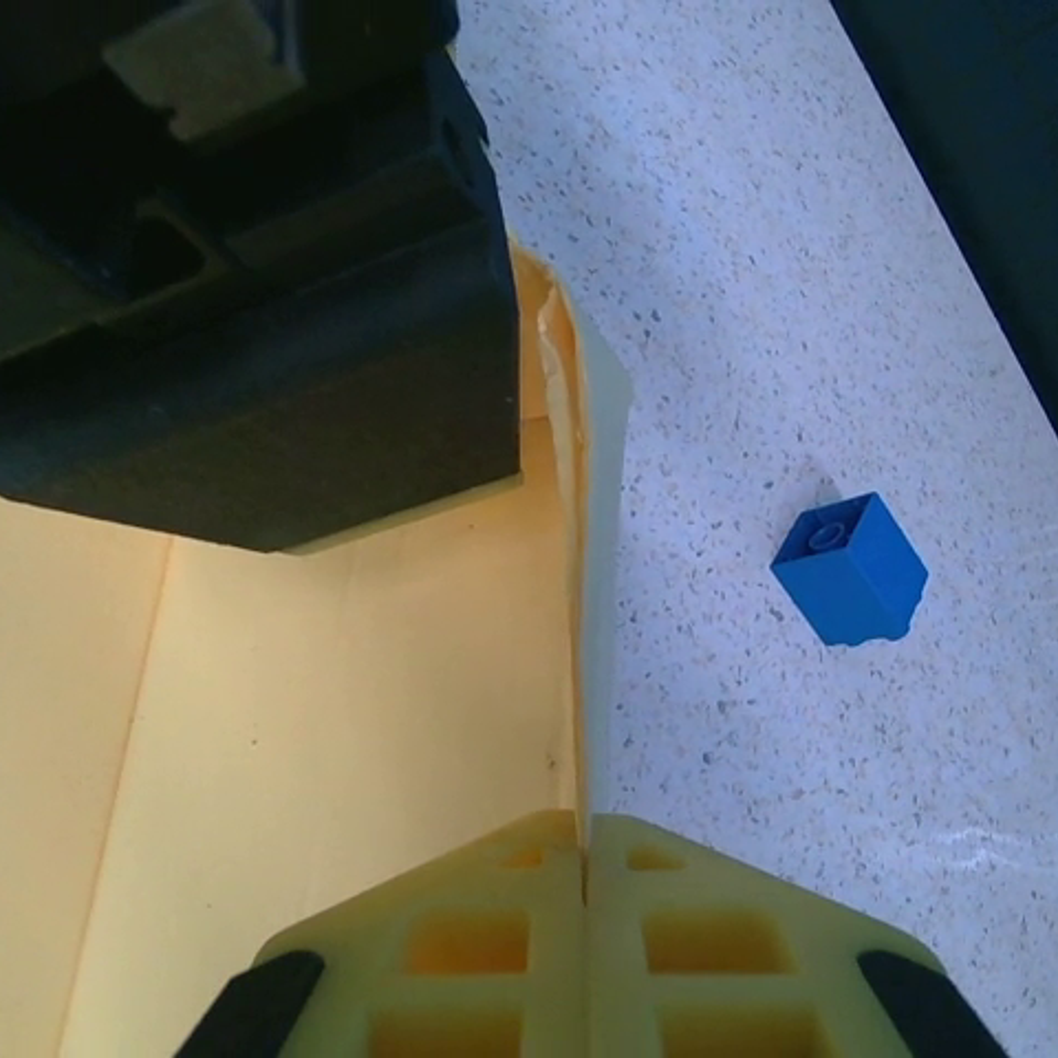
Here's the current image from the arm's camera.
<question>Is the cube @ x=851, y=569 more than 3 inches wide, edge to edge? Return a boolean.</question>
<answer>false</answer>
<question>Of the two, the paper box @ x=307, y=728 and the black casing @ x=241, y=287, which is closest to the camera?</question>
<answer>black casing</answer>
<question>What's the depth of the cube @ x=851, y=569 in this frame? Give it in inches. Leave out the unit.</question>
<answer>11</answer>
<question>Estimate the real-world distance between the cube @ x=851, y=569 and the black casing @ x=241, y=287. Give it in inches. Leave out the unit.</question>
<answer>9</answer>
